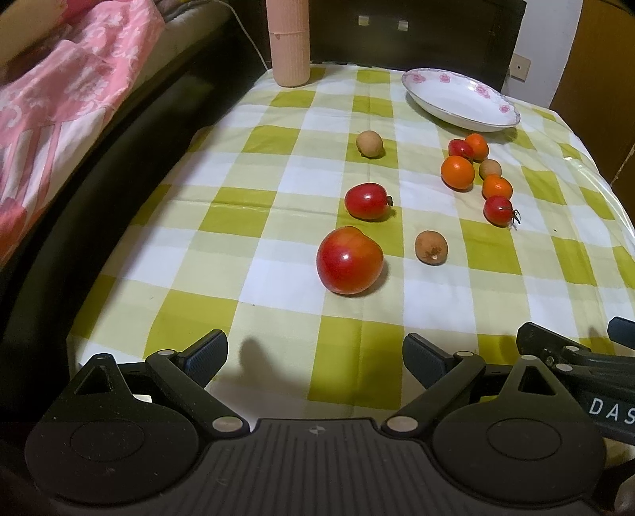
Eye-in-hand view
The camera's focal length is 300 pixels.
Question: Measured from the camera, is the point at (281, 156) farther than the point at (285, 341)? (Y/N)
Answer: Y.

Question: How much farther from the viewer is the point at (393, 80) than the point at (347, 141)? No need to be exact.
Answer: 4 inches.

Question: What is the depth value of the point at (268, 123)? No need to be exact.
Answer: 13 inches.

Question: From the camera, how far is the point at (234, 110)? No need to be exact.
Answer: 14 inches.

Question: Say whether the point at (528, 112) is located less than 26 inches from the camera that shot this. (Y/N)
Answer: Y.

Question: Tell me the distance between the point at (234, 110) and the point at (347, 141). No need to be exact.
Answer: 7 inches.

